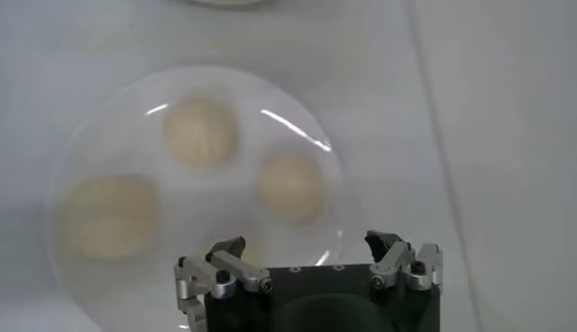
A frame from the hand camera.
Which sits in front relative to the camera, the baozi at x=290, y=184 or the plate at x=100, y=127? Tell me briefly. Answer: Going with the plate.
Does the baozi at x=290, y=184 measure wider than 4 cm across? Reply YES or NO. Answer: YES.
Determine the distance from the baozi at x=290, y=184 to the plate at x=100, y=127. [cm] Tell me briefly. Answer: Estimated: 22.0 cm.
